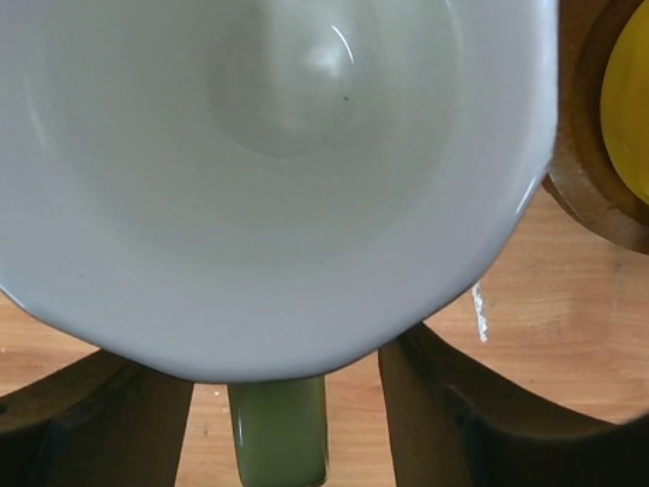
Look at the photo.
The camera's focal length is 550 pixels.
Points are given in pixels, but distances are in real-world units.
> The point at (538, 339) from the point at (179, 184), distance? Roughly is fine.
That's roughly 0.16 m.
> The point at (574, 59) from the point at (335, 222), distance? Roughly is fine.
That's roughly 0.12 m.
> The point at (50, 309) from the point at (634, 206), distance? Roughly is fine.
That's roughly 0.17 m.
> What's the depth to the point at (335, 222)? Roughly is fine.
It's 0.09 m away.
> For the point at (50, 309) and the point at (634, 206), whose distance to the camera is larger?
The point at (634, 206).
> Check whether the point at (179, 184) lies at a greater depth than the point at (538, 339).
No.
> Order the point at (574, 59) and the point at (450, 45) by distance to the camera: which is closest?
That's the point at (450, 45).
